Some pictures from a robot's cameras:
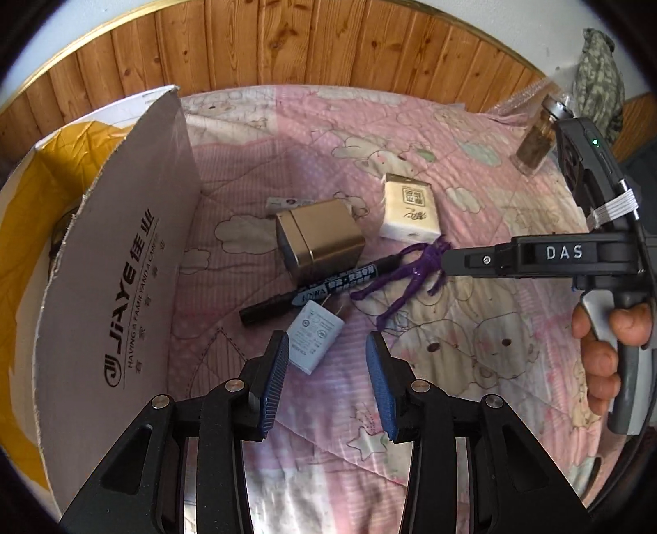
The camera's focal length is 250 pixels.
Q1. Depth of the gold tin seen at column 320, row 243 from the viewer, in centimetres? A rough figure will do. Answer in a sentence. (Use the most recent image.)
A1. It's about 17 cm away.

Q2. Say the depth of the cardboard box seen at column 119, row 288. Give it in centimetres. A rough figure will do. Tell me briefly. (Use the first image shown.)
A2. 10 cm.

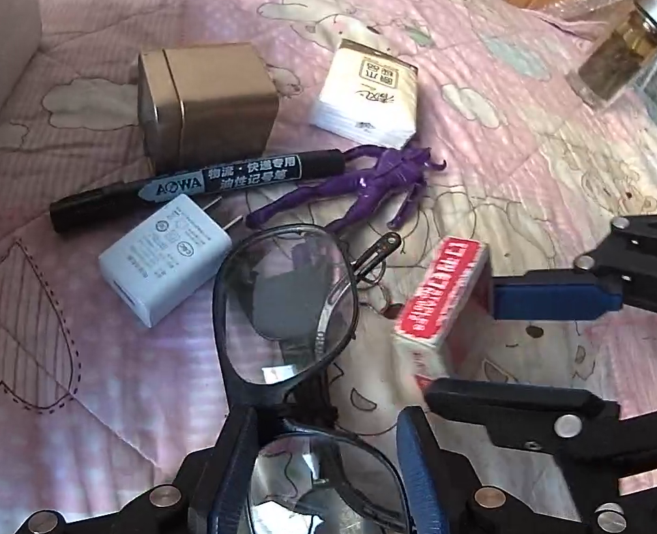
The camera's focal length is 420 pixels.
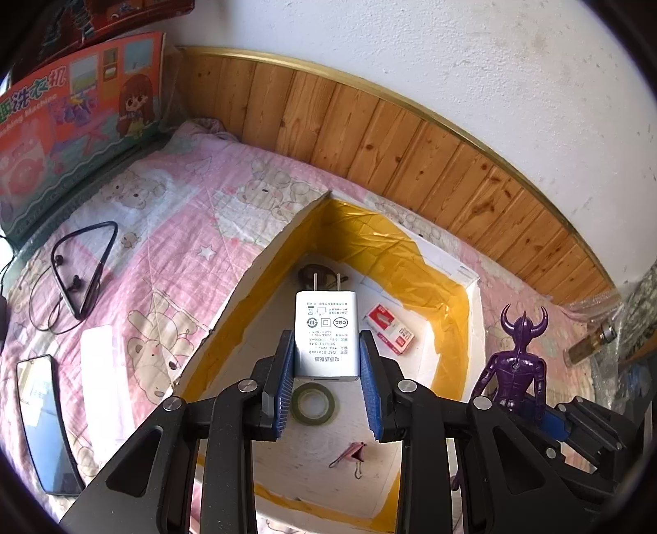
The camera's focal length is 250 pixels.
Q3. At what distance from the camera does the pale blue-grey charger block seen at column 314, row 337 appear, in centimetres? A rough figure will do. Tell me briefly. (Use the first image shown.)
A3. Close to 16 cm.

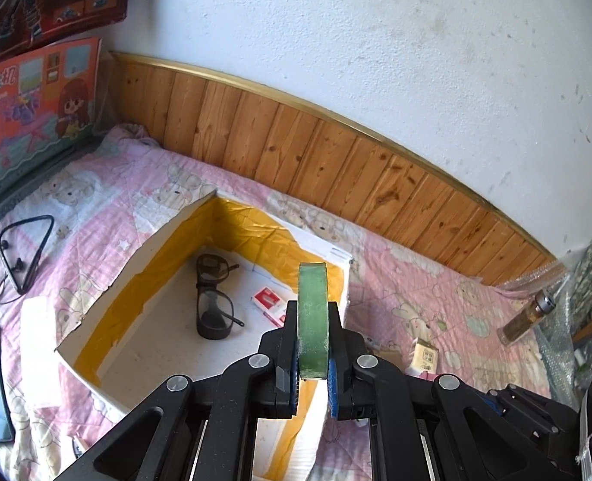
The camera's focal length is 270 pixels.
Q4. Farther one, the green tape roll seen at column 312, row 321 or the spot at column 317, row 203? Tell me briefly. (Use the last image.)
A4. The spot at column 317, row 203.

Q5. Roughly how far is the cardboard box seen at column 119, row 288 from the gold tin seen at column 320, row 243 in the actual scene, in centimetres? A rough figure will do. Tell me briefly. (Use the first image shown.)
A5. ~13 cm

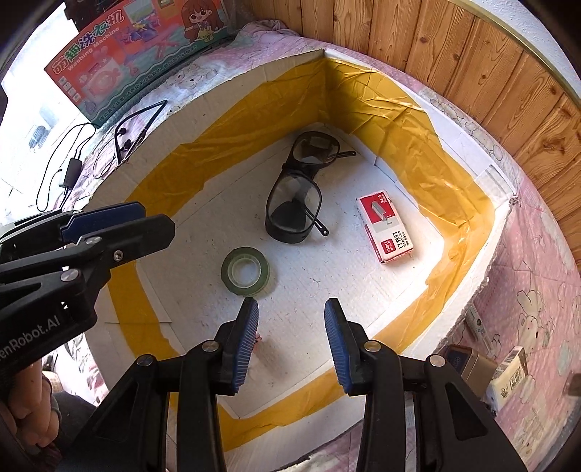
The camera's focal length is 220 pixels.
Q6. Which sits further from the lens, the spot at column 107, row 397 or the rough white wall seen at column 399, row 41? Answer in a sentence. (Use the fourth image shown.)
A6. The more distant is the rough white wall seen at column 399, row 41.

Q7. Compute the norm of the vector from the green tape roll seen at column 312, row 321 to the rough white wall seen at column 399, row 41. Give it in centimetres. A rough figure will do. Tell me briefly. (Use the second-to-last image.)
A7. Roughly 57 cm in a straight line.

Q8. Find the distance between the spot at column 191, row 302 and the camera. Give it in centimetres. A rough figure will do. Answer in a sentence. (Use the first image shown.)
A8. The depth is 18 cm.

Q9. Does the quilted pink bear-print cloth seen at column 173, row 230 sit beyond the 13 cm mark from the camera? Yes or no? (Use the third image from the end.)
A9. yes

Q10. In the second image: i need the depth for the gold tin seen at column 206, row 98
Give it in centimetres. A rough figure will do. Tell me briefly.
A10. Maybe 15 cm.

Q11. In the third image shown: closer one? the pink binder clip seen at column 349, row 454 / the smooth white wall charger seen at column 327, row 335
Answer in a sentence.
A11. I'd say the smooth white wall charger.

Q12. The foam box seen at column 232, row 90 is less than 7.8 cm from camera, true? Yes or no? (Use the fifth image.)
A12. no

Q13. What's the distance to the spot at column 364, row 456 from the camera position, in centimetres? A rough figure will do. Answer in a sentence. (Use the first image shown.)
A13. I'd estimate 14 cm.

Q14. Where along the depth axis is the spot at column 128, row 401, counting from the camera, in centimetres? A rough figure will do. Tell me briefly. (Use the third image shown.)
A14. Looks like 18 cm.

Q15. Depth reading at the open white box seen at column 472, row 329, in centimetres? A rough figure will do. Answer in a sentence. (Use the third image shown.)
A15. That's 25 cm.

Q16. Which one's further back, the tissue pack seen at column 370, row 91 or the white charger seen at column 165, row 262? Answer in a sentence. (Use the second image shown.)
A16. The tissue pack is the farther one.

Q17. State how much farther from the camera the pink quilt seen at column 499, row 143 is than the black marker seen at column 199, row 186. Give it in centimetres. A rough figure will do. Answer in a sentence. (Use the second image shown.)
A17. The pink quilt seen at column 499, row 143 is 11 cm farther back.

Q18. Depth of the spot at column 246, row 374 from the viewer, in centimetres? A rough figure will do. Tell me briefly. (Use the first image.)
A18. Depth: 9 cm.

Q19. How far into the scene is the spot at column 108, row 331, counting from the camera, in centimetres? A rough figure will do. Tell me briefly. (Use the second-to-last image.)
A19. Looks like 22 cm.

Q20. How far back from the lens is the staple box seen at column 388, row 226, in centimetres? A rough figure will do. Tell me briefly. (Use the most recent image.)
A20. Maybe 21 cm.

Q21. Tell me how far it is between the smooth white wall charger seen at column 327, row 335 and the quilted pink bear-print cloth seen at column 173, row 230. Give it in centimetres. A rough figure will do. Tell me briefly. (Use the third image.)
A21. Straight line: 32 cm.

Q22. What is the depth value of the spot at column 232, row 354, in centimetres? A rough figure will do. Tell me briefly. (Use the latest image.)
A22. Estimated at 8 cm.

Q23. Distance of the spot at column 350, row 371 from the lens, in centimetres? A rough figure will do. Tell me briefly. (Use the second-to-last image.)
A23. Roughly 8 cm from the viewpoint.

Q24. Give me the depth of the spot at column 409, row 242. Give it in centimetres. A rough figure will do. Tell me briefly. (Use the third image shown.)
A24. Somewhere near 30 cm.

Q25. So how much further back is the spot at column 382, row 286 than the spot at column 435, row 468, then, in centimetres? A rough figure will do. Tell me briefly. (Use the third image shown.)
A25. Roughly 32 cm farther from the camera.

